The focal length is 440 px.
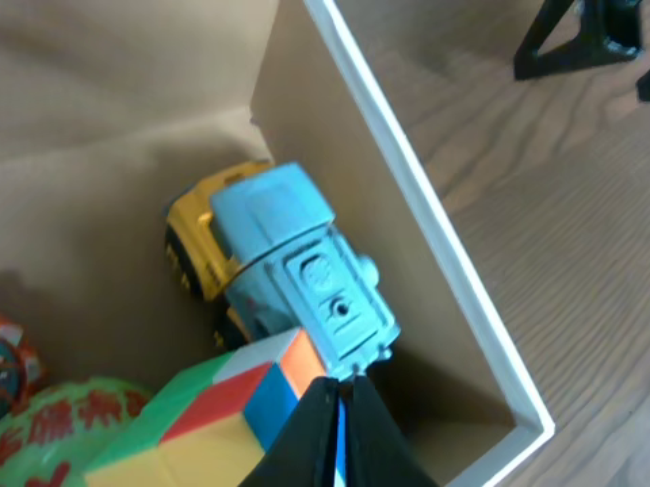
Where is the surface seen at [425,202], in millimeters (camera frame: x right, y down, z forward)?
(32, -13, 138)

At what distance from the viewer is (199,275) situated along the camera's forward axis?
0.168 meters

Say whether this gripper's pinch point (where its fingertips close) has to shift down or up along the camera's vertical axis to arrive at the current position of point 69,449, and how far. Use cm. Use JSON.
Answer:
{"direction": "down", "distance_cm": 2.1}

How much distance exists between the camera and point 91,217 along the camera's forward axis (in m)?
0.201

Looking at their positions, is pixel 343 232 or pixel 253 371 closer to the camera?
pixel 253 371

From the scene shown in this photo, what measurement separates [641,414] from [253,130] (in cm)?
29.6

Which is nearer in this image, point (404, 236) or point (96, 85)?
point (404, 236)

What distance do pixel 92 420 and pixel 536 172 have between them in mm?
302

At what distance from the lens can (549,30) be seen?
0.702 ft

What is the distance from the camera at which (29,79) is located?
16.4 centimetres

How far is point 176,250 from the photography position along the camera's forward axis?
0.590 feet

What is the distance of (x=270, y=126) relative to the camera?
8.86 inches

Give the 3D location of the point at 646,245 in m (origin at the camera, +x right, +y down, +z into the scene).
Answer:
(0.243, 0.002, 0.323)

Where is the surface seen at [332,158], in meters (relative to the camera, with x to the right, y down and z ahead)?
(0.003, -0.034, 0.178)

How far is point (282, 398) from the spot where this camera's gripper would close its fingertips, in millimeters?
17

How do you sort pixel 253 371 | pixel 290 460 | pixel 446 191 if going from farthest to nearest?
pixel 446 191 > pixel 253 371 > pixel 290 460

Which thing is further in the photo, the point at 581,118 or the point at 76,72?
the point at 581,118

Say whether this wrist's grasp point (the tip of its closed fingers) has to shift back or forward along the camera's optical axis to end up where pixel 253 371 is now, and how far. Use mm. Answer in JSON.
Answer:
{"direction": "forward", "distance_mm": 19}

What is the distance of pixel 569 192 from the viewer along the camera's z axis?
31.4 centimetres

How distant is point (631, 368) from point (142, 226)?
1.014ft

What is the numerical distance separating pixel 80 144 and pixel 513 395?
0.210 metres

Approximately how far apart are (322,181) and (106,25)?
9.8 centimetres

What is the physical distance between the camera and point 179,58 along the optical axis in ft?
0.612

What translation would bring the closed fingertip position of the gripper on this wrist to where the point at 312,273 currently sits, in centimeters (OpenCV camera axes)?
(-0.5, -2.4, 5.3)

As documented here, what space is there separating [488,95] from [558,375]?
19.8 centimetres

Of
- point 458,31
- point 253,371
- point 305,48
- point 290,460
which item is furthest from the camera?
point 458,31

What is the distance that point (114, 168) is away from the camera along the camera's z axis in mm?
211
